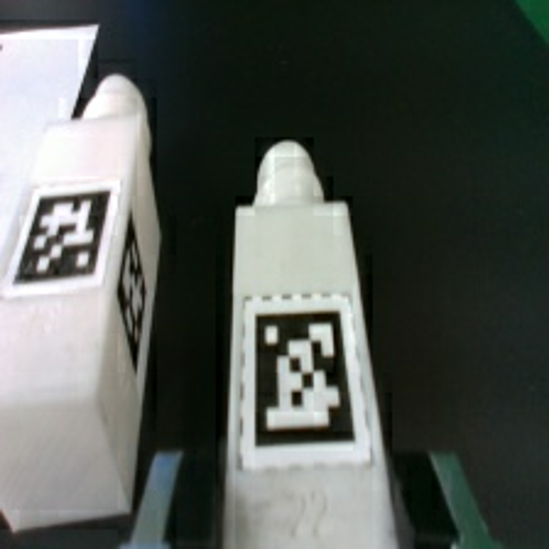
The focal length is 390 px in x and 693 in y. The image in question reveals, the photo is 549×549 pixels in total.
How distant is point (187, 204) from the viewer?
0.154 metres

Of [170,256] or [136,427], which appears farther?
[170,256]

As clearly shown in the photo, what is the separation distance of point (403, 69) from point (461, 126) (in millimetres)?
36

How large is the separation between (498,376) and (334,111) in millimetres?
97

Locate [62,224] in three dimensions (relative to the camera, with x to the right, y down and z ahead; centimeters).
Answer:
(-5.7, -0.7, 10.3)

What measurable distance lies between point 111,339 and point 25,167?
103mm

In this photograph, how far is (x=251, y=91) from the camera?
190 mm

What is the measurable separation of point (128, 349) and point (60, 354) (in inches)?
0.79

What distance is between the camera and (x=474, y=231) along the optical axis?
5.77 inches

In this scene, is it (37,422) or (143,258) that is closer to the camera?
(37,422)

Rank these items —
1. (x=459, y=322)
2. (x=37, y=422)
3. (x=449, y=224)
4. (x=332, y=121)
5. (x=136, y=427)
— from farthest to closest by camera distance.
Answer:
1. (x=332, y=121)
2. (x=449, y=224)
3. (x=459, y=322)
4. (x=136, y=427)
5. (x=37, y=422)

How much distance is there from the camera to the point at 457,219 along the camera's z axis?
14.9 cm

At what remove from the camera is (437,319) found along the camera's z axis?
0.128 meters

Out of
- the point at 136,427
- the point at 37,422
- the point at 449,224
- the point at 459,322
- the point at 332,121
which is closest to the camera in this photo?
the point at 37,422

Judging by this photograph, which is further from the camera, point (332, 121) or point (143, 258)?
point (332, 121)

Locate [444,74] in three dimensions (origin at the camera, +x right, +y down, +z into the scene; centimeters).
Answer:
(8.4, -5.6, 19.6)

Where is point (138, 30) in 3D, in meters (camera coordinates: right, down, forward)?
(-0.079, -0.076, 0.218)

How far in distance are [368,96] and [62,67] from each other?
6.13 inches

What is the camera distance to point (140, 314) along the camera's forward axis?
0.116 m

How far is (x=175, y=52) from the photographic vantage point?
207 mm

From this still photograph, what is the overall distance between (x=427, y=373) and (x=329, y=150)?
0.073m

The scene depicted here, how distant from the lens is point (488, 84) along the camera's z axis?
0.193 metres

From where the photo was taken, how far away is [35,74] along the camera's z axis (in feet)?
0.644
